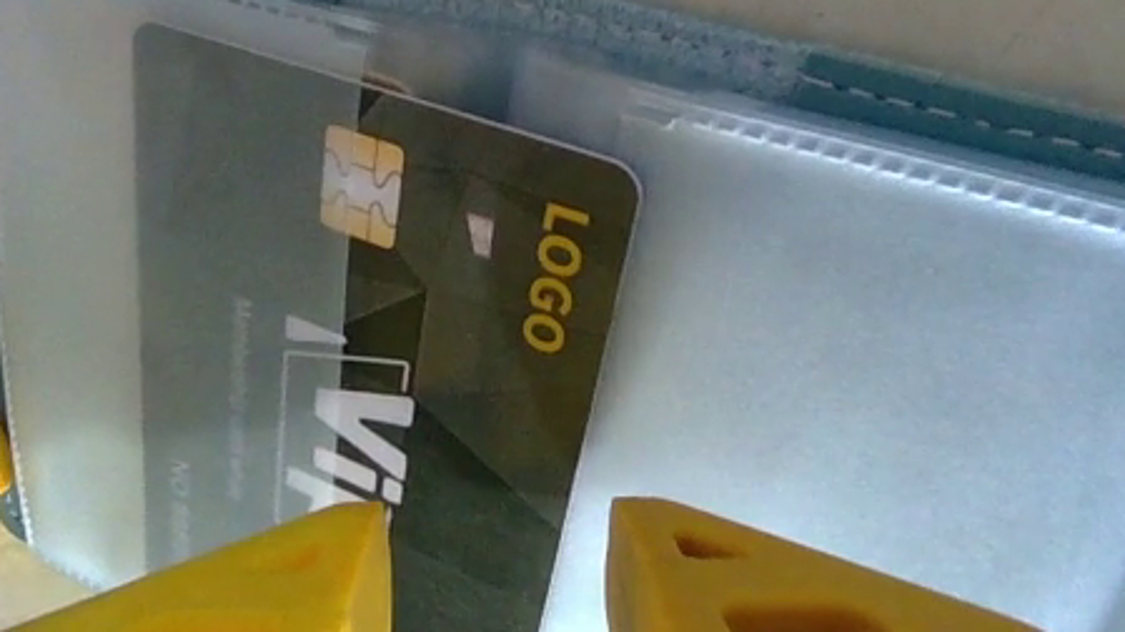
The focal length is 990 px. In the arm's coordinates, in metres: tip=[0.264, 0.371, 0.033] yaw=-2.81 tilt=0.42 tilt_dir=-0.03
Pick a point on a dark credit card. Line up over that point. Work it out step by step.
Dark credit card: at (382, 269)
Going straight down, the gripper lands at: (526, 505)
Error right in the image ≈ -0.015 m
Error up in the image ≈ 0.024 m
Image right, in the arm's axes = (cos(yaw), sin(yaw)) = (cos(-2.81), sin(-2.81)) = (-0.946, -0.326)
Image up, in the arm's axes = (-sin(yaw), cos(yaw)) = (0.326, -0.946)
Move = error right × image right + error up × image up = -0.015 × (-0.946, -0.326) + 0.024 × (0.326, -0.946) = (0.022, -0.018) m
Goal = tip + move = (0.264, 0.371) + (0.022, -0.018) = (0.286, 0.353) m
Length of the move = √(0.022² + (-0.018)²) = 0.028 m
Lined up before the move (within 0.02 m)? 0.028 ≥ 0.02, so no
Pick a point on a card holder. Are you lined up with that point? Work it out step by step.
Card holder: at (955, 337)
Going straight down, the gripper lands at: (526, 505)
Error right in the image ≈ 0.036 m
Error up in the image ≈ 0.026 m
Image right, in the arm's axes = (cos(yaw), sin(yaw)) = (cos(-2.81), sin(-2.81)) = (-0.946, -0.326)
Image up, in the arm's axes = (-sin(yaw), cos(yaw)) = (0.326, -0.946)
Move = error right × image right + error up × image up = 0.036 × (-0.946, -0.326) + 0.026 × (0.326, -0.946) = (-0.026, -0.036) m
Goal = tip + move = (0.264, 0.371) + (-0.026, -0.036) = (0.238, 0.335) m
Length of the move = √((-0.026)² + (-0.036)²) = 0.044 m
Lined up (within 0.02 m)? 0.044 ≥ 0.02, so no
